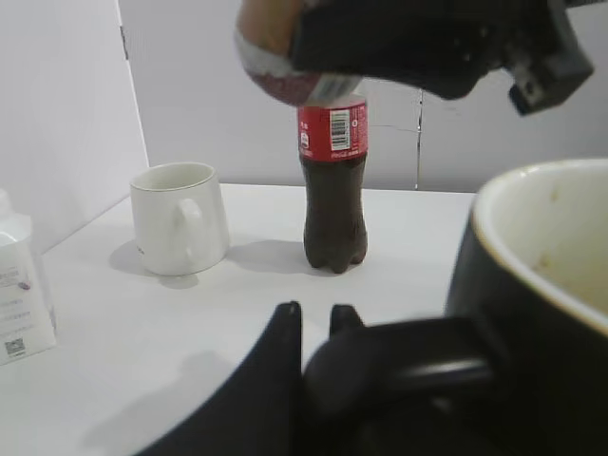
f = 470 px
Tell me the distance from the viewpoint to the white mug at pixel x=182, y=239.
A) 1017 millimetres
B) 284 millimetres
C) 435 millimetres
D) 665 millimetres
C
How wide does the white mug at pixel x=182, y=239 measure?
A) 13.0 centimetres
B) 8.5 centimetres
B
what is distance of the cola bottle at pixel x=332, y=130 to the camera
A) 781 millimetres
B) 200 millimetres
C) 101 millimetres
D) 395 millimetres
D
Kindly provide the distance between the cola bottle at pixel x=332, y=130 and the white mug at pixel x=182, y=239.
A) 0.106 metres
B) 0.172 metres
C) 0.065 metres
B
